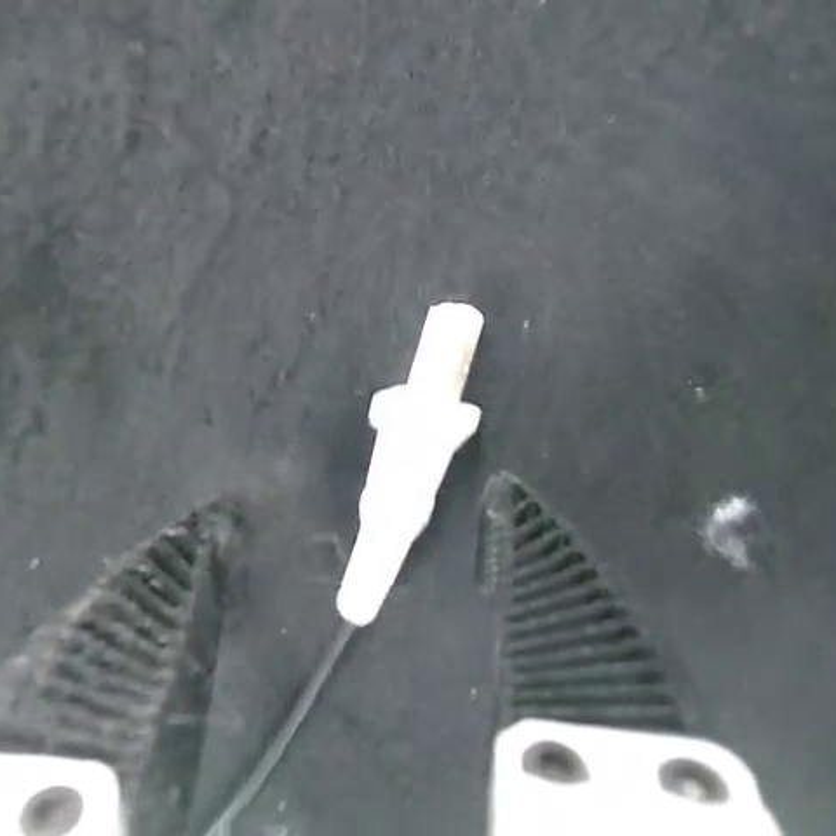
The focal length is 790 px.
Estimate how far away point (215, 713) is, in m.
0.15
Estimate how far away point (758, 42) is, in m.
0.12
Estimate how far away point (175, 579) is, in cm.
10.2
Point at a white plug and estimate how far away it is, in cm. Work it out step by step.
Pixel: (413, 457)
Endpoints: (348, 559), (477, 310)
Size in the image = √((477 - 348)² + (559 - 310)²) = 280 px
True size ≈ 5.0 cm
Distance = focal length × true size / size in the image = 790 × 5.0 / 280 = 14.1 cm
